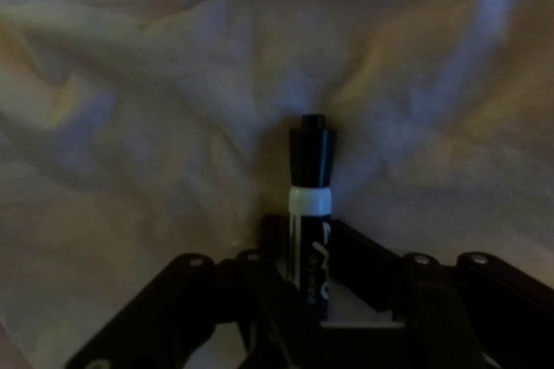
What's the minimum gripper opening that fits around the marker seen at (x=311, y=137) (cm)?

It's about 1.6 cm across.

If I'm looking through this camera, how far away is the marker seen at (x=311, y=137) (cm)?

The depth is 14.3 cm.

